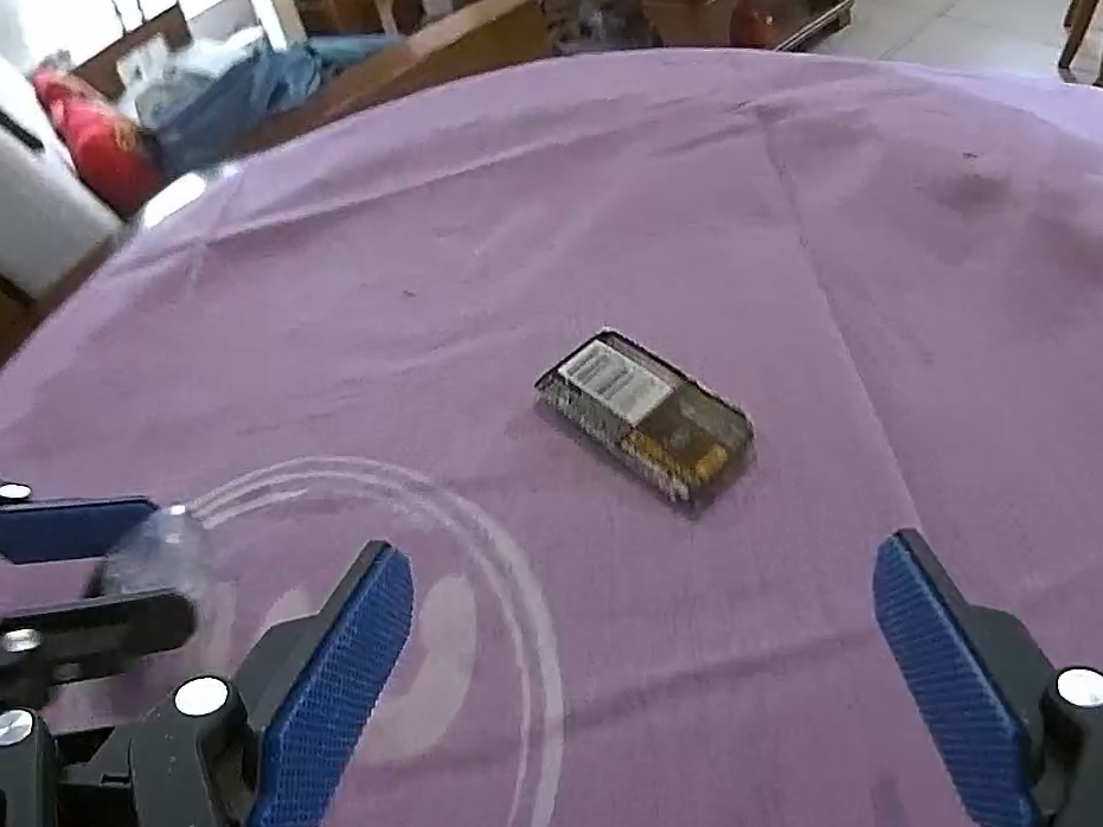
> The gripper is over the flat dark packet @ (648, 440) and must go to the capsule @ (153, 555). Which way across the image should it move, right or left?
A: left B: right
A: left
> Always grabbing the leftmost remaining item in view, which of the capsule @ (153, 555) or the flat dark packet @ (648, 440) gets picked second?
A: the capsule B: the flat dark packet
B: the flat dark packet
